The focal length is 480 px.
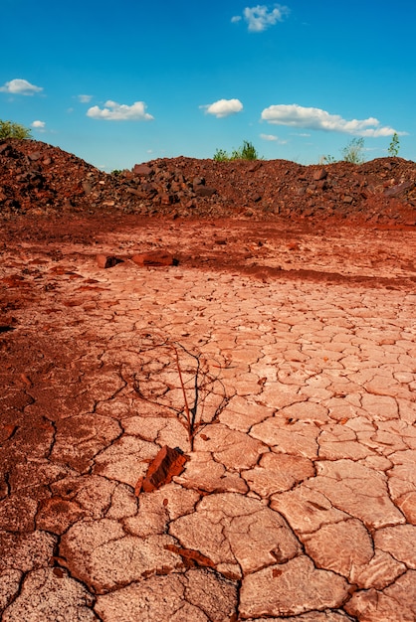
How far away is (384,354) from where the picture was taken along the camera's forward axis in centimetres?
362

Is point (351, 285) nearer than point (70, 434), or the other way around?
point (70, 434)

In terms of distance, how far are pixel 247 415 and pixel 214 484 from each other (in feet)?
2.13

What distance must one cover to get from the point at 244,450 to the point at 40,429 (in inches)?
42.4

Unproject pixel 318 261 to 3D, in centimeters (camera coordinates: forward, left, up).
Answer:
(706, -165, 73)

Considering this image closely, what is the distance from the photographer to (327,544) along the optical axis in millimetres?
1812

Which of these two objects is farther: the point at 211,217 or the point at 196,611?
the point at 211,217

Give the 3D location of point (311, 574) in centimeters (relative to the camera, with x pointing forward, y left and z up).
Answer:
(167, -36, -93)

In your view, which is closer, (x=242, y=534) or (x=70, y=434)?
(x=242, y=534)

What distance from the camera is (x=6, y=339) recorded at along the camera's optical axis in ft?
12.0

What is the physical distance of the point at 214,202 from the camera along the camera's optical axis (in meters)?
12.0

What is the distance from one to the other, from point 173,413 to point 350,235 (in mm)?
7616

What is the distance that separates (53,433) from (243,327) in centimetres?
207

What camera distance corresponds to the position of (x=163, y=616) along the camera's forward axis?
1.50m

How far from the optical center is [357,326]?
4238mm

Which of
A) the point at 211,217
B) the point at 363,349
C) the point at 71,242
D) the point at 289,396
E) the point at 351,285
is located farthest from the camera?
the point at 211,217

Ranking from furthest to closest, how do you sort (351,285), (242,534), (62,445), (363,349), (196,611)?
(351,285) → (363,349) → (62,445) → (242,534) → (196,611)

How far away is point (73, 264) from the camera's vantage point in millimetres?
6383

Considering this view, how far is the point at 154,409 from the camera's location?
276 centimetres

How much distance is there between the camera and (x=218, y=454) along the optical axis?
236cm

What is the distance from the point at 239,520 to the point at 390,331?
8.89ft

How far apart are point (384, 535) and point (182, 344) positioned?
216 cm

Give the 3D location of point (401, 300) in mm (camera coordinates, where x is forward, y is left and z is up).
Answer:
(5098, -2076, 112)
